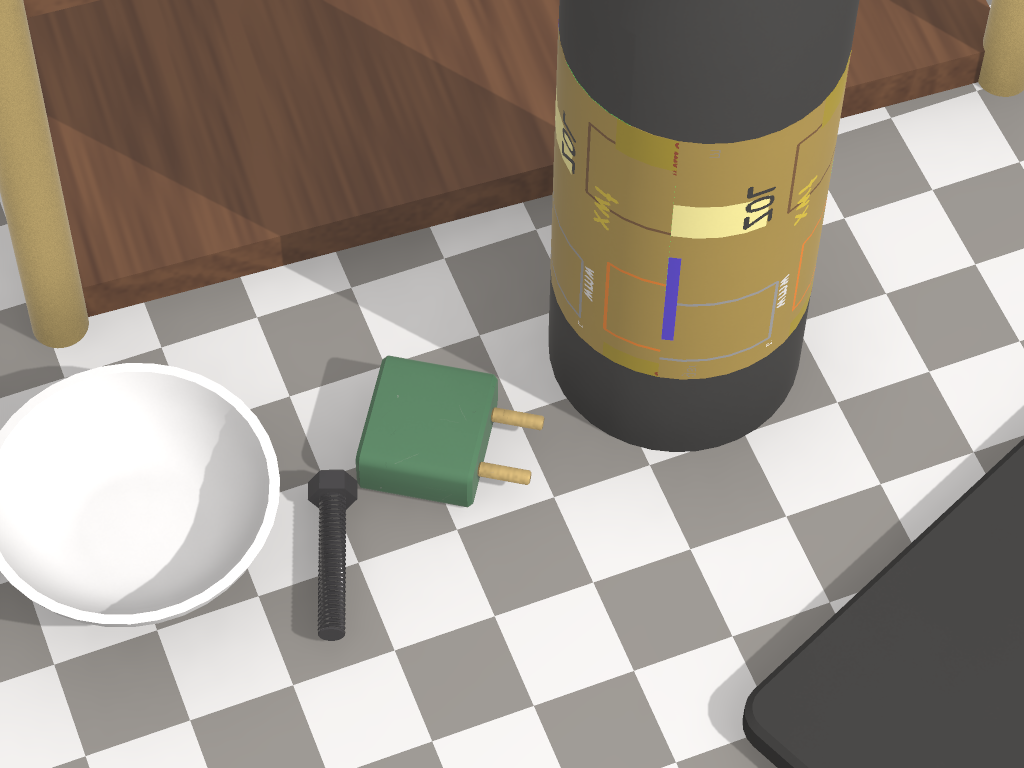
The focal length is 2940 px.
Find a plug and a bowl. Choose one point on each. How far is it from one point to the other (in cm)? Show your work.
Plug: pixel (434, 432), depth: about 84.9 cm
Bowl: pixel (133, 494), depth: about 85.4 cm
Offset in the image plane: about 8.9 cm
Depth offset = 85.4 - 84.9 = 0.5 cm
Total distance = sqrt(offset in the image plane^2 + depth offset^2) = sqrt(8.9^2 + 0.5^2) = 8.9 cm
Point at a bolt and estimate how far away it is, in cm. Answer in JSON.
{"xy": [332, 546], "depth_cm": 83.9}
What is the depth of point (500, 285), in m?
0.899
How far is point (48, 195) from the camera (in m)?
0.825
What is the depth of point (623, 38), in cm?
71.8
